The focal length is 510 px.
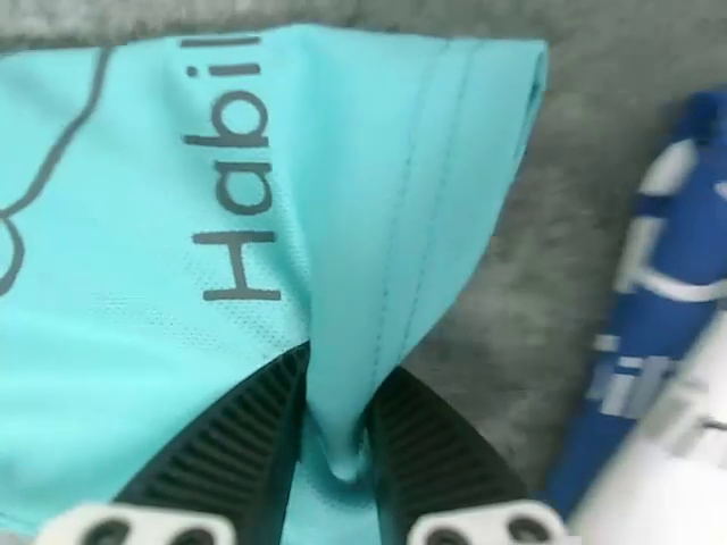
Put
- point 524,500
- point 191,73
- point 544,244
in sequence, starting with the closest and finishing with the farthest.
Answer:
point 524,500 < point 191,73 < point 544,244

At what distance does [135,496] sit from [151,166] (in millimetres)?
79

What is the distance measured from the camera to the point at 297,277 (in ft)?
0.427

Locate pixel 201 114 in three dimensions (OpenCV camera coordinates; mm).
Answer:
(-41, -38, 123)

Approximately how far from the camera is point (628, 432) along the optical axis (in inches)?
5.27

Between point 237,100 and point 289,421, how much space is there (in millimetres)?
75

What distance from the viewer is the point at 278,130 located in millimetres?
122

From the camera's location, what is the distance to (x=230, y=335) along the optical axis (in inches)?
5.32

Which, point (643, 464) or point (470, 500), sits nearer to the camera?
point (470, 500)

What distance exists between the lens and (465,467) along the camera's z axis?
8.9 cm

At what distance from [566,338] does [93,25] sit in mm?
156

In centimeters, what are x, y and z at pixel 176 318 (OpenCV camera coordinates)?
(-5.2, 1.2, 13.4)

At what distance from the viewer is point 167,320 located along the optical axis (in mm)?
135

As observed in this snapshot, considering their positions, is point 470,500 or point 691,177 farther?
point 691,177

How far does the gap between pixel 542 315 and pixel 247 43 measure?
0.362ft

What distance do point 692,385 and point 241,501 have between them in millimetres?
104

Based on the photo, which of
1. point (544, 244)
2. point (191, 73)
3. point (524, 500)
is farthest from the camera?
point (544, 244)

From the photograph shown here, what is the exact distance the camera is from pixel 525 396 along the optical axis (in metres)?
0.165

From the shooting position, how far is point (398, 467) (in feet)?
0.296

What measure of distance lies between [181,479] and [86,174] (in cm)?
8.3

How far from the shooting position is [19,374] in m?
0.139

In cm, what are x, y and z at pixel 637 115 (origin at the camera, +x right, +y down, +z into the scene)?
(7.0, -4.2, 13.6)

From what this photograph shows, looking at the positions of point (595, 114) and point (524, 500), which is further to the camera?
point (595, 114)
